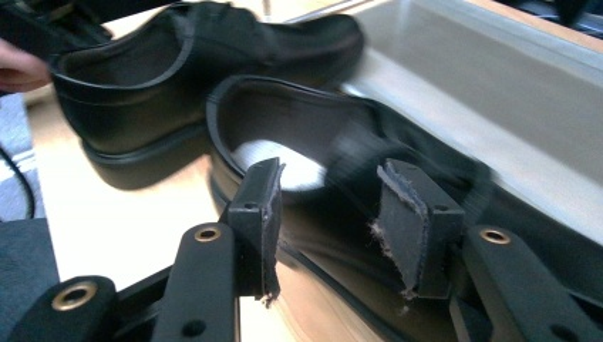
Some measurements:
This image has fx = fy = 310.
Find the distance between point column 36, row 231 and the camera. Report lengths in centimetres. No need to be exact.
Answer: It's about 27 cm away.
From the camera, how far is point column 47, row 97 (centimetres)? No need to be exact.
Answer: It's about 33 cm away.
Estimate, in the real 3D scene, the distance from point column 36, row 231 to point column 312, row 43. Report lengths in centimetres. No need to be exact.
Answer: 30 cm or so.
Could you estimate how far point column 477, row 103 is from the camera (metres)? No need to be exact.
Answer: Its depth is about 0.31 m.
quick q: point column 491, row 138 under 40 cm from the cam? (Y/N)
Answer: Y
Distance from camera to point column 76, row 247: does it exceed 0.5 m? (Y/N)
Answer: N
